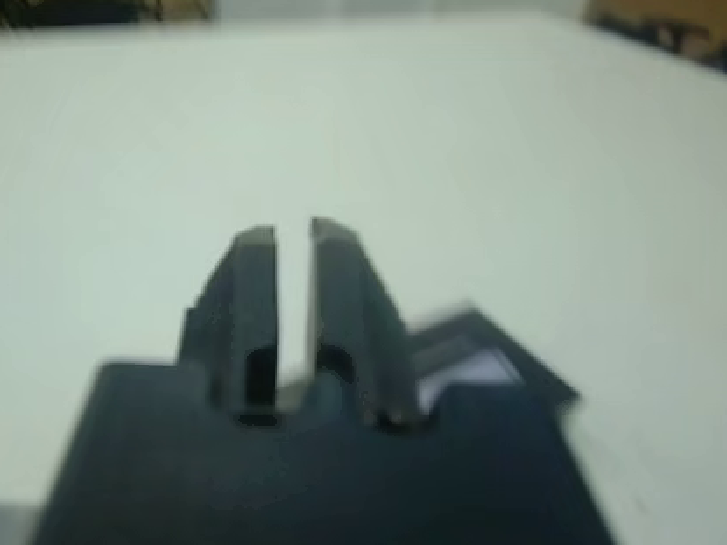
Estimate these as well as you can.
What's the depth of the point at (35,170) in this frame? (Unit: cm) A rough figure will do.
~31 centimetres
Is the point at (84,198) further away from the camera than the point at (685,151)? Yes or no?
no
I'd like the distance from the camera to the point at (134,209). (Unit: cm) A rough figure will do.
~29 centimetres
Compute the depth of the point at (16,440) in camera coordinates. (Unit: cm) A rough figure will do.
~16 centimetres
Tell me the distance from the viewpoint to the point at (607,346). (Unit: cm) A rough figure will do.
~25 centimetres
